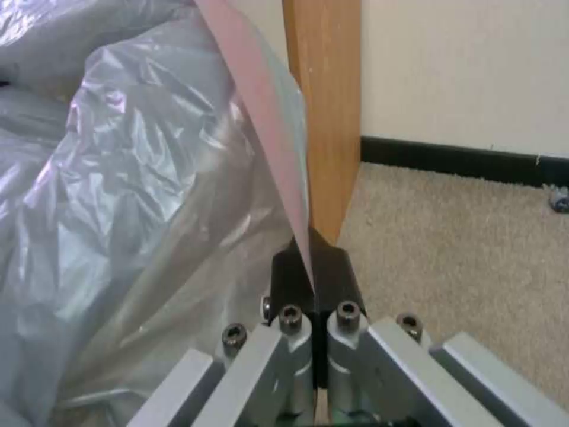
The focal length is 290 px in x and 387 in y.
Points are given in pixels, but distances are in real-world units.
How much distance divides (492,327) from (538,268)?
0.433 ft

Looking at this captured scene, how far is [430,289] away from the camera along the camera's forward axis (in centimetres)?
49.3

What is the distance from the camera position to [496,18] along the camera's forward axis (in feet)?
1.633

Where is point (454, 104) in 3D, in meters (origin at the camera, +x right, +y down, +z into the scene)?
(0.350, -0.170, 0.594)

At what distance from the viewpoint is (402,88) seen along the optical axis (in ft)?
2.047

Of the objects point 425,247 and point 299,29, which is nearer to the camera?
point 299,29

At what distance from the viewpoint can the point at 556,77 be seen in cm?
50.3

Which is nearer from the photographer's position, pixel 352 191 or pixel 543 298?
pixel 543 298

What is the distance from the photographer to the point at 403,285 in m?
0.508

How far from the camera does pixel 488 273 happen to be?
19.40 inches

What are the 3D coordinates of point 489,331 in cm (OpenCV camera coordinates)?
(31.1, 13.4, 43.5)

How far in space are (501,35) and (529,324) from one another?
14.54 inches

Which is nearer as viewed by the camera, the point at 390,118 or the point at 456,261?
the point at 456,261

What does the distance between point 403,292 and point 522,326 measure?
0.169m

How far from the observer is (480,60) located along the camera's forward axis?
0.537 m

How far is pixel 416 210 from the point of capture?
1.993 feet

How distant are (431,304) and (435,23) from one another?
0.388m
